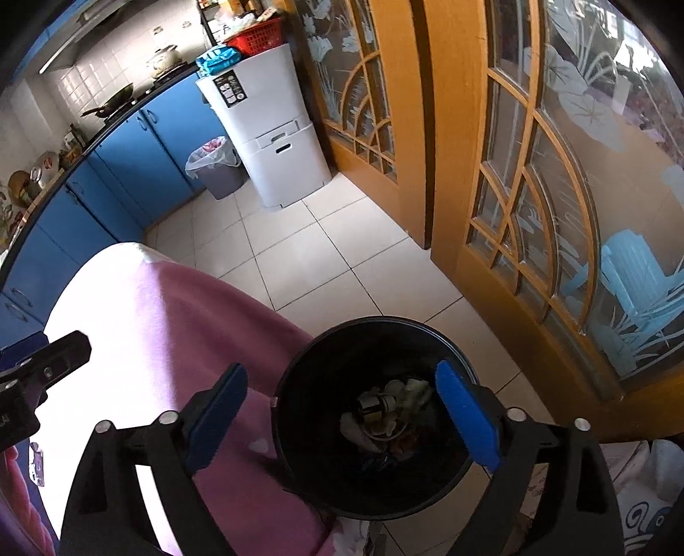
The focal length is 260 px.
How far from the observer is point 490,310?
2.095 feet

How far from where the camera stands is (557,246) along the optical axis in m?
0.344

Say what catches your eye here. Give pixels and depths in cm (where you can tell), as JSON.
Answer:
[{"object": "grey bin", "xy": [218, 170], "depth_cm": 120.8}, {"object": "tall white appliance", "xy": [273, 128], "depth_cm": 86.3}, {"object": "red basket", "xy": [256, 38]}, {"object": "round black trash bucket", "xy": [324, 377], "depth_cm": 34.5}, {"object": "collected trash", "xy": [389, 410], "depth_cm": 39.3}]

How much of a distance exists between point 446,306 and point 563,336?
1.278ft

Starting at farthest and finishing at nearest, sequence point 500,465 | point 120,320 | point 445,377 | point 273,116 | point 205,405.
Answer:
1. point 273,116
2. point 120,320
3. point 445,377
4. point 205,405
5. point 500,465

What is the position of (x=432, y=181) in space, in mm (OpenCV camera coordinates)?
(238, -287, 621)

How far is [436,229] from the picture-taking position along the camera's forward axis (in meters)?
0.708

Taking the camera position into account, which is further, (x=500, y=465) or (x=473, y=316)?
(x=473, y=316)

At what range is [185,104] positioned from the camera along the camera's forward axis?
0.990 metres

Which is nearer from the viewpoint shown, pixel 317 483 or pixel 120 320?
pixel 120 320

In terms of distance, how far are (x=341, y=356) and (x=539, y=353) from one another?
502 millimetres

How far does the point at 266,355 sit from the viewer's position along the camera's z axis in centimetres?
38.6

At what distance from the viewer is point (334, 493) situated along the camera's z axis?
0.783 ft

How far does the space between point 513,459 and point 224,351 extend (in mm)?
277

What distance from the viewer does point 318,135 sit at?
3.608 ft

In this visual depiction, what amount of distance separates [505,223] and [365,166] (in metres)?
0.621

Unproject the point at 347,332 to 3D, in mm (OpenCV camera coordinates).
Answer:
(6, 47, 296)

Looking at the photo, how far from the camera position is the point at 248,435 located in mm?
200
